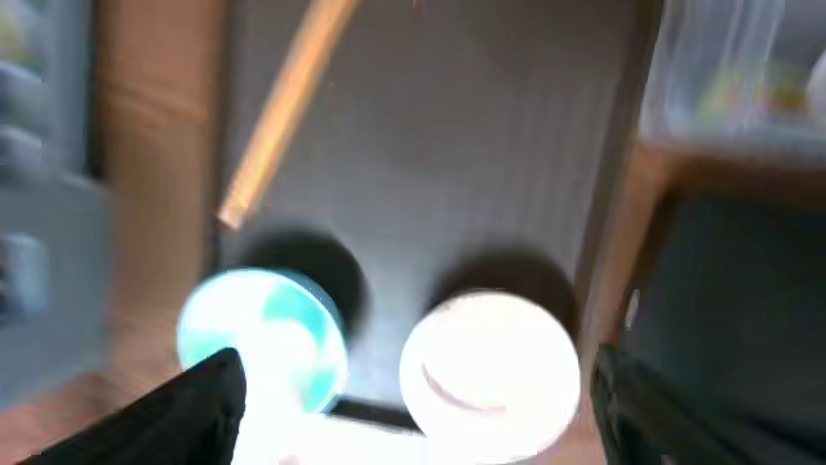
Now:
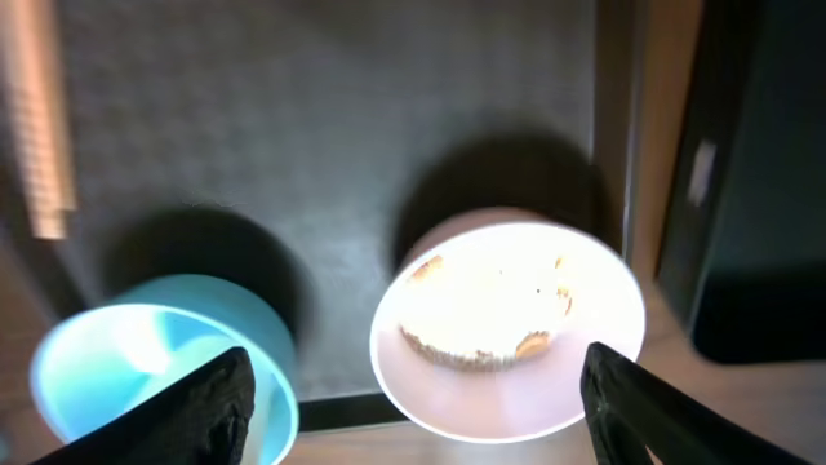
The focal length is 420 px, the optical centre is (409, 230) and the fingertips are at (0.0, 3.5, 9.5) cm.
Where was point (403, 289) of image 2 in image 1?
[430, 327]
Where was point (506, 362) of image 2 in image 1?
[479, 408]
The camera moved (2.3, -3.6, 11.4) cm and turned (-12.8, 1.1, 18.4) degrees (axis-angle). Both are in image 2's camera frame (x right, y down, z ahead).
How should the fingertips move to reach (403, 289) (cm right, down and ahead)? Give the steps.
In image 1: (430, 327)
Lens distortion: small
Without the rotation = (430, 327) rotated by (12.8, -1.1, -18.4) degrees = (436, 223)
Parallax in y = 223 − 289 = -66 px
Pixels from centre = 223 − 230 = -7 px
Depth = (focal length × move down − pixels from centre × move ahead) ÷ parallax = (420 × (-3.6) − (-7) × 11.4) ÷ (-66) = (-1512 − (-79.8)) ÷ (-66) = -1432.2 ÷ (-66) = 21.7 cm
Right of the camera = (x − centre x) × depth ÷ focal length = (403 − 409) × 21.7 ÷ 420 = -0.3 cm
Down from the camera = (y − centre y) × depth ÷ focal length = (289 − 230) × 21.7 ÷ 420 = 3.0 cm
Offset = (right, down, depth) − fingertips = (-0.3, 3.0, 21.7) − (0.0, 3.5, 9.5) = (-0.3, -0.5, 12.2) cm
Between the fingers? no
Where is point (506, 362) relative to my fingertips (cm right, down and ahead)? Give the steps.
In image 1: (479, 408)
Lens distortion: small
Without the rotation = (479, 408) rotated by (12.8, -1.1, -18.4) degrees = (502, 279)
Parallax in y = 279 − 362 = -83 px
Pixels from centre = 279 − 230 = 49 px
Depth = (focal length × move down − pixels from centre × move ahead) ÷ parallax = (420 × (-3.6) − 49 × 11.4) ÷ (-83) = (-1512 − 558.6) ÷ (-83) = -2070.6 ÷ (-83) = 24.9 cm
Right of the camera = (x − centre x) × depth ÷ focal length = (506 − 409) × 24.9 ÷ 420 = 5.8 cm
Down from the camera = (y − centre y) × depth ÷ focal length = (362 − 230) × 24.9 ÷ 420 = 7.8 cm
Offset = (right, down, depth) − fingertips = (5.8, 7.8, 24.9) − (0.0, 3.5, 9.5) = (5.8, 4.3, 15.4) cm
Between the fingers? no
